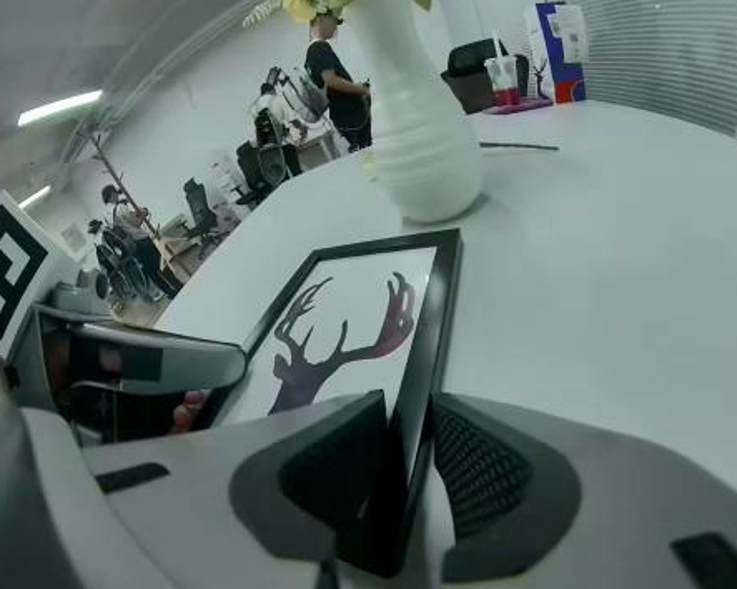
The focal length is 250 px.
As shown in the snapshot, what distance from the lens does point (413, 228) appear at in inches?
9.60

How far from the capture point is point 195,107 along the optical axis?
3110 mm

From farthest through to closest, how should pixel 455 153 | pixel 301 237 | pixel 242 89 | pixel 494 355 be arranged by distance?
1. pixel 242 89
2. pixel 301 237
3. pixel 455 153
4. pixel 494 355

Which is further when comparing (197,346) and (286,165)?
(286,165)

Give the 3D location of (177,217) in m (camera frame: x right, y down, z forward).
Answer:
(-3.537, -1.328, 4.005)

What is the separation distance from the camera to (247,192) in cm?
394.4

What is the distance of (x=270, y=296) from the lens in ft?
0.865

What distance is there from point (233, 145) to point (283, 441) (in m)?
4.742

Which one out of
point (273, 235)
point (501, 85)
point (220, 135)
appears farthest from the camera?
point (220, 135)

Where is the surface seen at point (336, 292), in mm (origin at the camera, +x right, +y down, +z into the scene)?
(-25, -2, 203)

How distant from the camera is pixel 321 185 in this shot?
565mm

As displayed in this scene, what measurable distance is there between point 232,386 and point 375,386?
0.363 feet

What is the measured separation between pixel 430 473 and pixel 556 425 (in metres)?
0.067

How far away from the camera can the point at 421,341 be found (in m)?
0.137

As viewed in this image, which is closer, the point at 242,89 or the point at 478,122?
the point at 478,122

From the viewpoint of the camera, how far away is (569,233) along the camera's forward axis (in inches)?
5.82

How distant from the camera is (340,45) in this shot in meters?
2.508

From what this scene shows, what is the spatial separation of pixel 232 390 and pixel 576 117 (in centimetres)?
68.9

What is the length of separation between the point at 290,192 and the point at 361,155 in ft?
0.757

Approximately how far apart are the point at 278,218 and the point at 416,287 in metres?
0.424

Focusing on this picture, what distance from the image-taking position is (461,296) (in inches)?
6.12

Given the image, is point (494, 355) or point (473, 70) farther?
point (473, 70)

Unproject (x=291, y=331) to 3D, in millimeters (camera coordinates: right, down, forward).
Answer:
(-58, 28, 188)
